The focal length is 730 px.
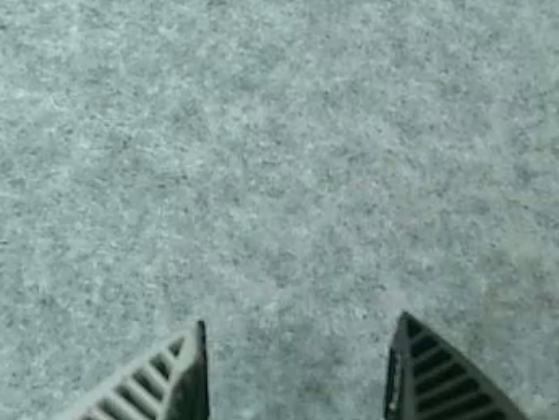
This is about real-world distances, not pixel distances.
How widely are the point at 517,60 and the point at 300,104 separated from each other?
71 mm

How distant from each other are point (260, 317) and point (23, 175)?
0.074 metres

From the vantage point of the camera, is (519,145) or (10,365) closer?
(10,365)

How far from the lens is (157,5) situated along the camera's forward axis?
0.224m

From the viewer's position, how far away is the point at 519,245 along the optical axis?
0.203 m

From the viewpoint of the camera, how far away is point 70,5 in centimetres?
22.1

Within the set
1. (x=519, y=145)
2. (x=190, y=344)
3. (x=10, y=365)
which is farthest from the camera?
(x=519, y=145)

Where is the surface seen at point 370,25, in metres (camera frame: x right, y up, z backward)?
(0.028, 0.057, -0.227)

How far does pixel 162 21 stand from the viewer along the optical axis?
0.222m

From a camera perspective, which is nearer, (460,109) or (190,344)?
(190,344)

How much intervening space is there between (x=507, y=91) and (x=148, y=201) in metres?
0.113

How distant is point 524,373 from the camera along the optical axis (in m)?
0.188

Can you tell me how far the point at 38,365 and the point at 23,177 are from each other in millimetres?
51

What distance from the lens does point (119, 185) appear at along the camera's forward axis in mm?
199

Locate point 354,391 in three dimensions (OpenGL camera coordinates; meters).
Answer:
(0.019, -0.046, -0.182)

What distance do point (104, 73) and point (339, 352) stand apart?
10.3 cm

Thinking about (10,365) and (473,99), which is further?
(473,99)

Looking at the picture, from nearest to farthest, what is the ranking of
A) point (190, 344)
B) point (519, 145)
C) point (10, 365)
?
point (190, 344) → point (10, 365) → point (519, 145)

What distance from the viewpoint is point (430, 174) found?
20.9cm

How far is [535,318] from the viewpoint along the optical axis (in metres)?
0.195

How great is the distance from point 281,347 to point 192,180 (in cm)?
5.2

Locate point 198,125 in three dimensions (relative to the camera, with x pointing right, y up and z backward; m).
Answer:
(-0.023, 0.024, -0.209)

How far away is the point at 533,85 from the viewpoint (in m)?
0.225
